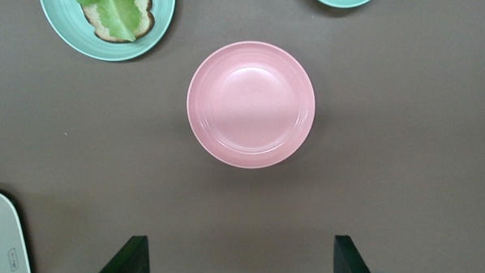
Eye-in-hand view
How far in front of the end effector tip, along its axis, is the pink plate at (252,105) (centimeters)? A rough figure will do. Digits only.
35
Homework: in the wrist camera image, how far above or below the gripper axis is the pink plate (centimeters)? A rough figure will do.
up: 6
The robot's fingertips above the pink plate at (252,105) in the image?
no
